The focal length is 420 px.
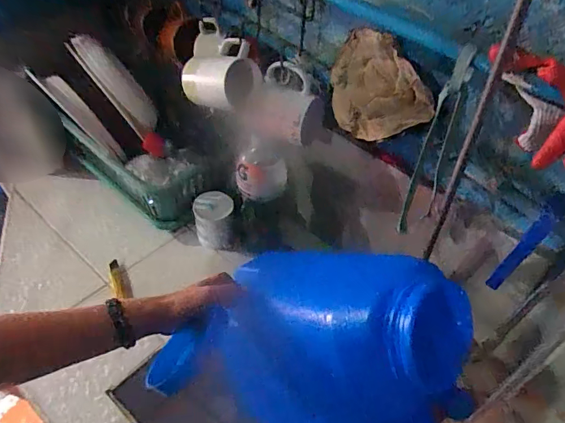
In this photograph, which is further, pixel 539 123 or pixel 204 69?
pixel 204 69

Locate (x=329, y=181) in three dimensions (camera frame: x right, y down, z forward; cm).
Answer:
(8.7, -5.4, 75.1)

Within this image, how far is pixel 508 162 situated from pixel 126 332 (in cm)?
52.0

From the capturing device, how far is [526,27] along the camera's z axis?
44.3 cm

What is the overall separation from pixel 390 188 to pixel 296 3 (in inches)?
12.69

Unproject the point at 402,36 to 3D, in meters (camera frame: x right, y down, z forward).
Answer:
(0.153, -0.222, 0.526)

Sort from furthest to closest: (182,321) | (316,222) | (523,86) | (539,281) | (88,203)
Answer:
(88,203), (316,222), (539,281), (182,321), (523,86)

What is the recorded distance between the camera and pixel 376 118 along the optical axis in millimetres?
583

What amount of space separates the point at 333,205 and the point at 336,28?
1.033 ft

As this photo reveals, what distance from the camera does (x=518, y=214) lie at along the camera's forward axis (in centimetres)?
55.4

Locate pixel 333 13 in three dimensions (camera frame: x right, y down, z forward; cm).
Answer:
(7.2, -27.5, 58.4)

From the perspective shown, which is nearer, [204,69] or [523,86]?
[523,86]

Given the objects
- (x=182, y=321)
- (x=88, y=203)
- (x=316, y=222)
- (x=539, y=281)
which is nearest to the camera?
(x=182, y=321)

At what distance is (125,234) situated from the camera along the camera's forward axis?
34.64 inches

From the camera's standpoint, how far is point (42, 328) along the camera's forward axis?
45.7 cm

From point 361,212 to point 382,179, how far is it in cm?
9.6

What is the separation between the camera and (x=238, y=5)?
0.699 m

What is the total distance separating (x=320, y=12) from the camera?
0.589 metres

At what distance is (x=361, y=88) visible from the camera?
0.607 m

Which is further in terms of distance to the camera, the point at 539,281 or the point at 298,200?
the point at 298,200

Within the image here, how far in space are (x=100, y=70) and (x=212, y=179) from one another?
27.1 cm

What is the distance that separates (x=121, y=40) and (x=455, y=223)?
2.436ft

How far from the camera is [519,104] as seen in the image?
49.0 centimetres
